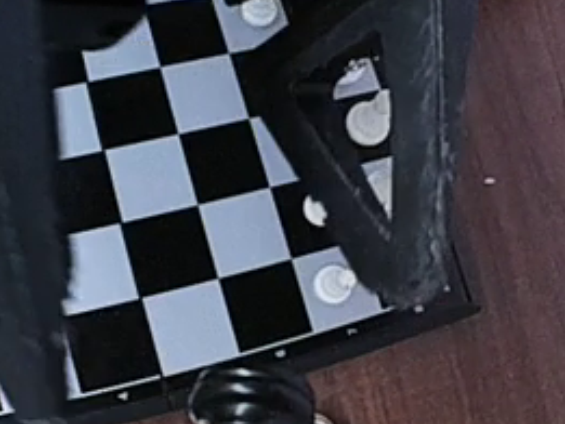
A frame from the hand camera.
Input: distance point x=137, y=260 and point x=46, y=83
1. 32.3 cm
2. 49.7 cm
3. 21.0 cm
Output: 3
Input: distance point x=524, y=347 and point x=563, y=386
Output: 3.0 cm.
Input: distance point x=483, y=351 and point x=107, y=403
1. 17.0 cm
2. 64.9 cm
3. 33.3 cm
4. 126.8 cm
Output: 1
